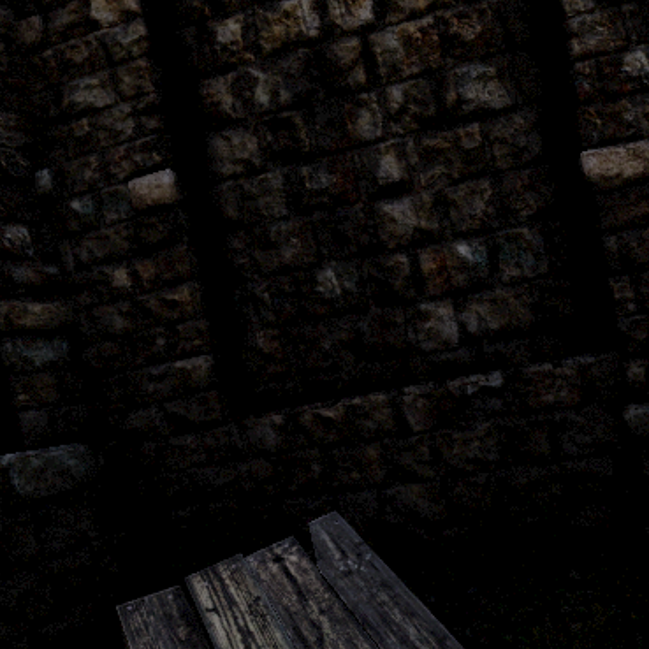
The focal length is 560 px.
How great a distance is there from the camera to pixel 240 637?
9.81 ft

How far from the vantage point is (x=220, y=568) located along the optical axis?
11.4 feet

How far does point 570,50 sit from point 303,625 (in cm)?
453

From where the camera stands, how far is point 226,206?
18.3ft

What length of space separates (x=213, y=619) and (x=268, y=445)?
6.75 feet

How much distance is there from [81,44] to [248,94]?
153cm

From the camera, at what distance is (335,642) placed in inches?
113

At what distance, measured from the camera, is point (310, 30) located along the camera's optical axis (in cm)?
542

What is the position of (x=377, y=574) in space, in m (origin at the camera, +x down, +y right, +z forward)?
(1.53, 0.33, 3.26)

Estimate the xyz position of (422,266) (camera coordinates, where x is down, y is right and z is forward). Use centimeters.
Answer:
(-49, 89, 500)

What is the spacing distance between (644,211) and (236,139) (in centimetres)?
360

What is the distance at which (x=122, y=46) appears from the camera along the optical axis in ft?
18.5

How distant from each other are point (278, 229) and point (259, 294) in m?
0.62

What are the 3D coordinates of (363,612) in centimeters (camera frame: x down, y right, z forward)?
(164, 22, 300)

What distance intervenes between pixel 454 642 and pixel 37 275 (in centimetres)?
477

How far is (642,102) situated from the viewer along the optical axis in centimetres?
423

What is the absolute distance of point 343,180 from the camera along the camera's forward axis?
526 cm

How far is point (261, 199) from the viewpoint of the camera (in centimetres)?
548
